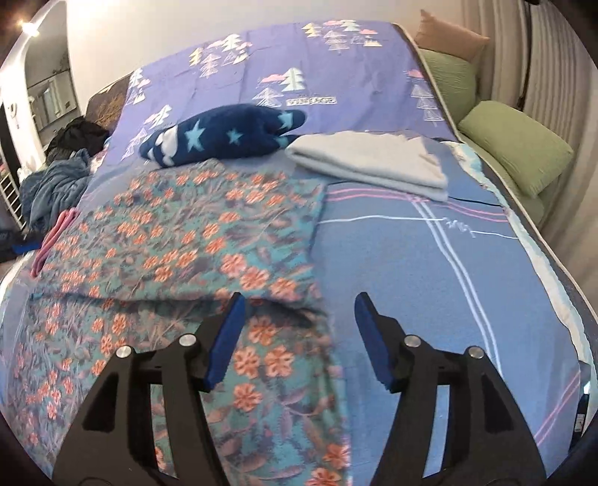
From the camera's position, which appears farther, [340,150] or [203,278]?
[340,150]

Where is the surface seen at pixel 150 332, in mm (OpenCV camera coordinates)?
(-116, 74, 139)

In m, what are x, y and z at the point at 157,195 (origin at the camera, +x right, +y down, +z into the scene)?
(-0.199, -0.058, 0.275)

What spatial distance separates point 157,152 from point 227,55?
30.17 inches

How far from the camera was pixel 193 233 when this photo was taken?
0.212 m

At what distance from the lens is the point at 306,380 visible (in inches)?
4.50

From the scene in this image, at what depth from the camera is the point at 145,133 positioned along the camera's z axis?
734mm

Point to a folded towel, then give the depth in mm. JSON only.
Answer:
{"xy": [370, 165], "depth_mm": 273}

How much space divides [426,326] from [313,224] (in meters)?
0.130

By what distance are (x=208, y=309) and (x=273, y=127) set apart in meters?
0.311

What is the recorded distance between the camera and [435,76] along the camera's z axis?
0.709 m

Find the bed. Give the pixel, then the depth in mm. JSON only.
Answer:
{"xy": [430, 269], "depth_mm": 179}

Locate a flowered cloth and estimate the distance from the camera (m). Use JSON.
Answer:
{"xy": [179, 243], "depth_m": 0.204}

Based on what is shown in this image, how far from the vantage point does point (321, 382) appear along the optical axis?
0.364ft

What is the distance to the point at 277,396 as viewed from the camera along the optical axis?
0.109 meters

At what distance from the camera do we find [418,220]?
0.226m

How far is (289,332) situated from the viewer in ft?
0.455

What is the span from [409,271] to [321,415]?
13.3 centimetres

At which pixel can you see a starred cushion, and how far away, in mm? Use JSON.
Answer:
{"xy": [224, 135], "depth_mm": 324}

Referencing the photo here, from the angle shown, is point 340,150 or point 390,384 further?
point 340,150

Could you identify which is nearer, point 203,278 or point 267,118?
point 203,278
